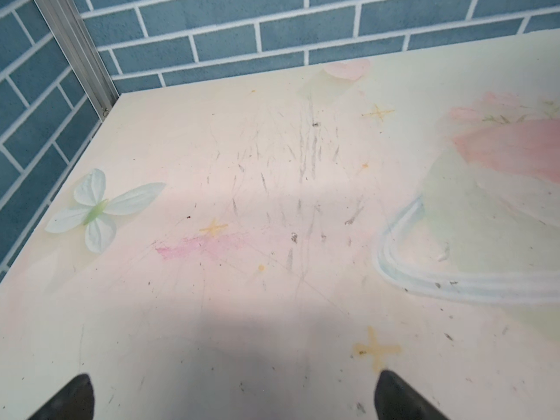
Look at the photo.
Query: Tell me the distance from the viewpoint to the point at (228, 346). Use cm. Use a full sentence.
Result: Seen from the camera, the point at (228, 346) lies at a depth of 17.2 cm.
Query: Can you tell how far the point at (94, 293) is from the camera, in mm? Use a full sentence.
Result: The point at (94, 293) is at a depth of 195 mm.
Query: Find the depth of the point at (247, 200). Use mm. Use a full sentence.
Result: The z-distance from the camera to the point at (247, 200) is 246 mm.
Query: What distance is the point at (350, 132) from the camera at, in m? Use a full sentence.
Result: In this image, the depth of the point at (350, 132) is roughly 0.291 m.
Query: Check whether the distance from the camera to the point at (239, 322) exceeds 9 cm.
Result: Yes.
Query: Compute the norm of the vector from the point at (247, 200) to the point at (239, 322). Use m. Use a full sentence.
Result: Measured point to point, the point at (247, 200) and the point at (239, 322) are 0.098 m apart.
